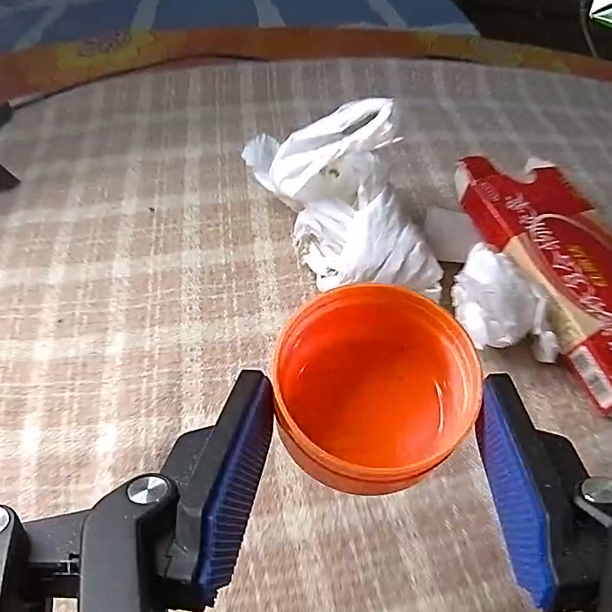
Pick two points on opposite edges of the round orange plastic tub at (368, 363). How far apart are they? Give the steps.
Real size ≈ 4.7 cm
Edge pixels: (363, 284), (393, 492)
Apparent size = √((393 − 363)² + (492 − 284)²) = 210 px
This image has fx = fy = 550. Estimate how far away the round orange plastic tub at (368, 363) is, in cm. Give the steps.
Depth = focal length × real size / apparent size = 550 × 4.7 / 210 = 12.3 cm
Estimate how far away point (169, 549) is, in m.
0.067
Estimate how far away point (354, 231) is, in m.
0.251
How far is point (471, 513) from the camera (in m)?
0.202
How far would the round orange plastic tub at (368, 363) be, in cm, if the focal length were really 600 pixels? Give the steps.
Depth = focal length × real size / apparent size = 600 × 4.7 / 210 = 13.4 cm
